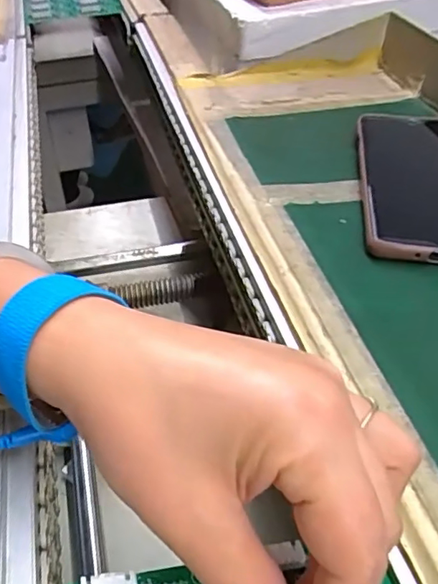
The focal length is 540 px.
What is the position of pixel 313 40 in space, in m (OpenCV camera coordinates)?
(0.081, -0.225, 0.531)

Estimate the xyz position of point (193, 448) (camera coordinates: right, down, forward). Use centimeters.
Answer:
(-0.7, 4.3, 14.4)

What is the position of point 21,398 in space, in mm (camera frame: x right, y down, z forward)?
(-68, 37, 174)

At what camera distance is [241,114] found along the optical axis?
0.463 m

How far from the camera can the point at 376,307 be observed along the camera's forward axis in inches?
11.89

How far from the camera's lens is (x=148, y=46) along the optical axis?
604 mm

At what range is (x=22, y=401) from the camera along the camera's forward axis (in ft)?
0.574

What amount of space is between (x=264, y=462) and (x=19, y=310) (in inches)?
3.70

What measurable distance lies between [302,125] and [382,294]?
0.195 metres

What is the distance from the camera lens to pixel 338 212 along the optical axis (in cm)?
35.6

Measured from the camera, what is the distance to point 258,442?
142 millimetres

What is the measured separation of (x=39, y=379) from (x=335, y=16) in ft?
1.589

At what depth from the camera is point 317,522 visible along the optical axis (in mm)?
141

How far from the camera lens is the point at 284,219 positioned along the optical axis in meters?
0.342

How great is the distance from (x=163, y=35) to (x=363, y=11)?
205 millimetres

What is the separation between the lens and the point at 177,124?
18.76 inches
